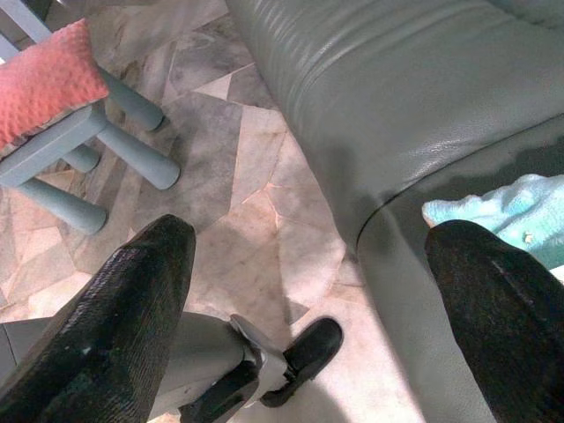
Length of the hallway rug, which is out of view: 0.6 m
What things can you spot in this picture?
Sofa, cloth, small stool or chair, cushion, tiled floor, gripper, grey and black robot part
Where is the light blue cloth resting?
The light blue cloth is on the seat of the sofa.
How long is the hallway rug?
0.6 m
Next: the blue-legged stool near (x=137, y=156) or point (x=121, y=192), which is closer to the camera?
the blue-legged stool near (x=137, y=156)
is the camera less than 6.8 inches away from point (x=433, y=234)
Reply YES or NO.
YES
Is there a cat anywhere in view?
No, there isn't.
